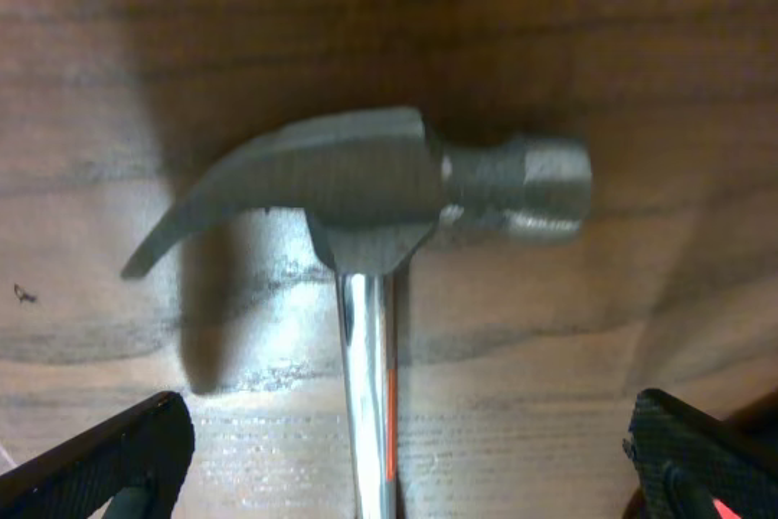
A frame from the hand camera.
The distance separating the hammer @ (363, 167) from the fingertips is 58 millimeters.
